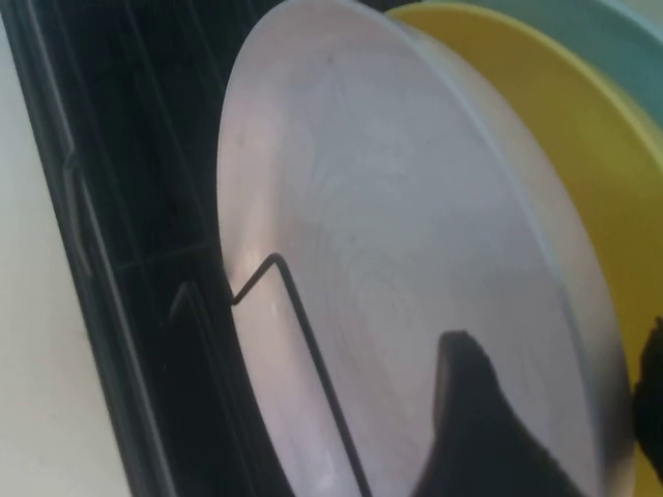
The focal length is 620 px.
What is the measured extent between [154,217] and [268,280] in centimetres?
6.6

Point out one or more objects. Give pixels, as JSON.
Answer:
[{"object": "yellow plate", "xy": [580, 155]}]

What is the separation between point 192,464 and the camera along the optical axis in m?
0.243

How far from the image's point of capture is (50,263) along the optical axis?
0.933 feet

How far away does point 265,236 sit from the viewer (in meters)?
0.237

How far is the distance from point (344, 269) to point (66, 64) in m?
0.178

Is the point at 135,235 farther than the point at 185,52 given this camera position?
No

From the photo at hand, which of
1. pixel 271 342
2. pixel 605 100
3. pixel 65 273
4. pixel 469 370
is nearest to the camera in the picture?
pixel 469 370

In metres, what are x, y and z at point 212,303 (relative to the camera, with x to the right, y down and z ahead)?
(-0.047, 0.021, 0.267)

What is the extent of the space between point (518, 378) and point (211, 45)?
240mm

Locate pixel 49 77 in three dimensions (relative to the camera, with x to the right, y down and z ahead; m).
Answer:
(-0.124, -0.081, 0.287)

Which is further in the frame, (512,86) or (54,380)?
(54,380)

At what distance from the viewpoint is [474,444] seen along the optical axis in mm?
75

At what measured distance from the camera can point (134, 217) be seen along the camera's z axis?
0.271 meters

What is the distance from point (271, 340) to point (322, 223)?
63mm

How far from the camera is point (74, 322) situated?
0.278 m

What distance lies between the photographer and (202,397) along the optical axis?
0.830 ft

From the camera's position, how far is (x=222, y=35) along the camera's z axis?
12.42 inches
